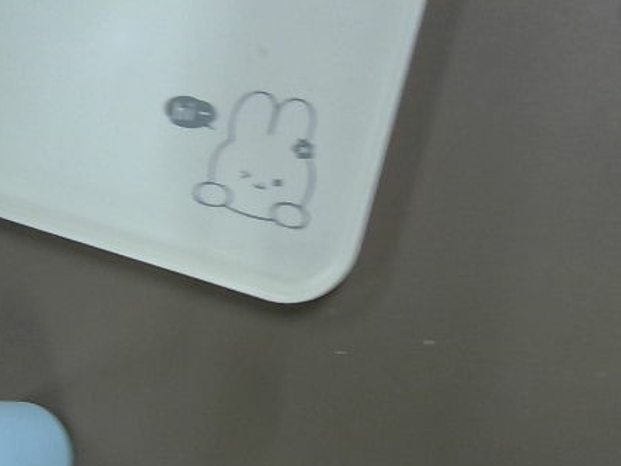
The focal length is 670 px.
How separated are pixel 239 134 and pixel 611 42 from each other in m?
0.179

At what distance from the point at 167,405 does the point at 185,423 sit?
12 mm

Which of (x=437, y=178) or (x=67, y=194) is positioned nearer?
(x=437, y=178)

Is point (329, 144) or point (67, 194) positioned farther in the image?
point (67, 194)

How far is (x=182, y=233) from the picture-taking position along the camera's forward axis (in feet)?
1.115

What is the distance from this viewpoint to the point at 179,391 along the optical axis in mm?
331

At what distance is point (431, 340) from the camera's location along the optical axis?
0.309m

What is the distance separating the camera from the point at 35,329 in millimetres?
352

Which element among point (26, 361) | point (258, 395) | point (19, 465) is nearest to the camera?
point (19, 465)

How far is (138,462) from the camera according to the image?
1.087 ft

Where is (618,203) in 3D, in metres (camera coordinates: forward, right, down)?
(0.298, 0.136, -0.013)

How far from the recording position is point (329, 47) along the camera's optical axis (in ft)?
1.099

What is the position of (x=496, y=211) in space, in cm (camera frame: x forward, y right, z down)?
(30.9, 8.5, -1.0)

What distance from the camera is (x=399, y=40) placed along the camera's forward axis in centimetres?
32.7

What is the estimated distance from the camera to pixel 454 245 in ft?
1.022

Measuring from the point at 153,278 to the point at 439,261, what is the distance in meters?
0.143

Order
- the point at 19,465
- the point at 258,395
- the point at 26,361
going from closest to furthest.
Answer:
the point at 19,465 < the point at 258,395 < the point at 26,361

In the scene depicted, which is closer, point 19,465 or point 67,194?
point 19,465

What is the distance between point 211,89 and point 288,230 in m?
0.084

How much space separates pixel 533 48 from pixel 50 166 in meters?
0.252

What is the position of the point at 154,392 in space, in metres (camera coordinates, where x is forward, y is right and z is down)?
(0.334, -0.078, 0.080)

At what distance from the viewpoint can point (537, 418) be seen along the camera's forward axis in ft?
0.968

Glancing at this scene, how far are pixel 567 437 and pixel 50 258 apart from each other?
0.269 meters
